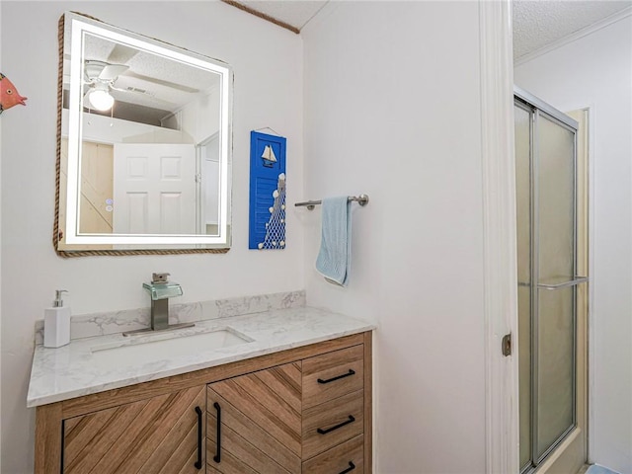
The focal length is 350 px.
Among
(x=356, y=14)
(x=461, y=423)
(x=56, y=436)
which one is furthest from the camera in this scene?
(x=356, y=14)

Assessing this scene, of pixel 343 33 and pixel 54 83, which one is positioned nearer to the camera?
pixel 54 83

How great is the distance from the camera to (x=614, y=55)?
1.80 metres

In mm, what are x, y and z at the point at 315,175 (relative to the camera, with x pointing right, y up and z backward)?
(-3, 322, -1803)

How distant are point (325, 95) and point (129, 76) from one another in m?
0.87

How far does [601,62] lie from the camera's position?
72.7 inches

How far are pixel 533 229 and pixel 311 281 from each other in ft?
3.50

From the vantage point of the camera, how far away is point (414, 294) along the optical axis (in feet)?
4.26

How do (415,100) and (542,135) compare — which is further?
(542,135)

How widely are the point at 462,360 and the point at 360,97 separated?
1.13 meters

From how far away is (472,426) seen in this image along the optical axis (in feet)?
3.69

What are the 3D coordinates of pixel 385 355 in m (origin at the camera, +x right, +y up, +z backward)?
(0.29, -0.48, -1.42)

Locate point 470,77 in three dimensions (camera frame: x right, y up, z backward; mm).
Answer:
(508, 524, -1135)

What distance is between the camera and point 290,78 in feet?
6.12

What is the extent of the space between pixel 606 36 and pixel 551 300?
1.43m

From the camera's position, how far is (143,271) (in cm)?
141

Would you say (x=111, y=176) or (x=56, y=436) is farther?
(x=111, y=176)

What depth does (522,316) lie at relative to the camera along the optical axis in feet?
4.93

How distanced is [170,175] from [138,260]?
38 cm

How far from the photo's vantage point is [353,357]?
4.47 feet

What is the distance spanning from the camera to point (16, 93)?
116 cm

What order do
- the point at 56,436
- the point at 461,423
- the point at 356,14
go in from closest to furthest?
the point at 56,436
the point at 461,423
the point at 356,14

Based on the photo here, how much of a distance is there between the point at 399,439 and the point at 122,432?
99 cm
